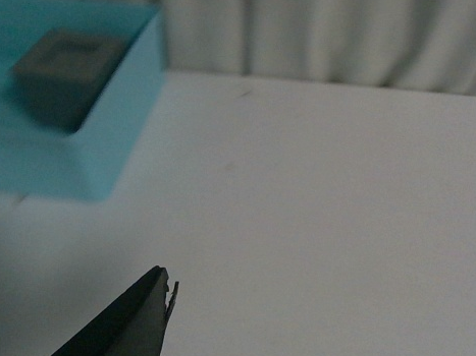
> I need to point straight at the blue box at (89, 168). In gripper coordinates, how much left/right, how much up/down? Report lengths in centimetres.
18.6 centimetres left; 10.7 centimetres down.
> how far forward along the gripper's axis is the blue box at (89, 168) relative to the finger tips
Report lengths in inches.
9.8 inches.
